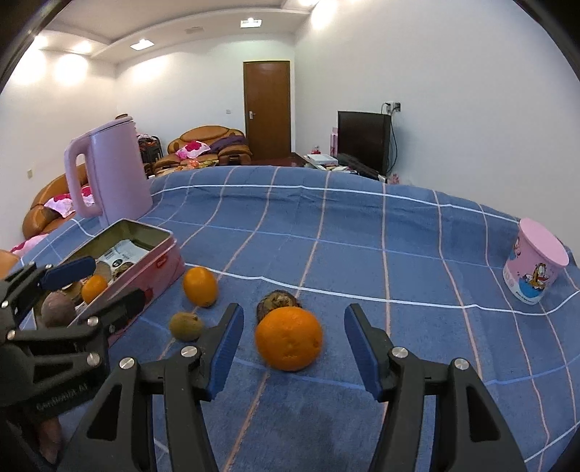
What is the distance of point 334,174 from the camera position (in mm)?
337

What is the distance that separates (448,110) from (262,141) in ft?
11.91

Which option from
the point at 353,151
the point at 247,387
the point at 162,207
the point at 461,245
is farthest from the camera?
the point at 353,151

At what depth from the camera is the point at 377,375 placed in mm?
66

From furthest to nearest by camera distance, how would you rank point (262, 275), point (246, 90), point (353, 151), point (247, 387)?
point (246, 90), point (353, 151), point (262, 275), point (247, 387)

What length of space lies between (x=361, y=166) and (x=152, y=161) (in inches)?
133.07

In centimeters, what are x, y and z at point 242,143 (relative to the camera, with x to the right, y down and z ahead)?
(-79.6, -169.3, 319.8)

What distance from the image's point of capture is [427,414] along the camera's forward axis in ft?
0.34

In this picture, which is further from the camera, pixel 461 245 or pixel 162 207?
pixel 162 207

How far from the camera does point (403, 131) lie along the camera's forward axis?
1.24m

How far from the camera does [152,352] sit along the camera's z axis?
0.15 m

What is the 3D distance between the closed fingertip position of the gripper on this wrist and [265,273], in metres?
0.11

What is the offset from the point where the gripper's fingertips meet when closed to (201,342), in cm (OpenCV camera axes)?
(-3.9, 0.2, -4.8)

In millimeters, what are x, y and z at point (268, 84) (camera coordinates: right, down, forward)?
(-437, -3072, 3284)

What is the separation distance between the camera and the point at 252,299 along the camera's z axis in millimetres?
207

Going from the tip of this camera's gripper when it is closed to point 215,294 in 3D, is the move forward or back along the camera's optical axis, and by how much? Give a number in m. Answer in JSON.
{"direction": "forward", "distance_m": 0.070}

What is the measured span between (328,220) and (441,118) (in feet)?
3.92

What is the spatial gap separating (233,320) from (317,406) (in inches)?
3.42

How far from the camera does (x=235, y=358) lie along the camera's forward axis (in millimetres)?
155

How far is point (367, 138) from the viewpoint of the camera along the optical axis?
1.46 meters

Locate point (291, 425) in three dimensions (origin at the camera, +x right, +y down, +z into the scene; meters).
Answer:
(0.000, 0.113, 0.111)

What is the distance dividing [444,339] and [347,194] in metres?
0.23

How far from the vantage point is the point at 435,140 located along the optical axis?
0.98m

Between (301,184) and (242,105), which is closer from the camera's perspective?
(301,184)

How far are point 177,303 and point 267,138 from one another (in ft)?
14.05

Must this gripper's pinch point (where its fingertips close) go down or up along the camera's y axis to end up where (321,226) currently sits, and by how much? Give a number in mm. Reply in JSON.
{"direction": "up", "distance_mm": 69}
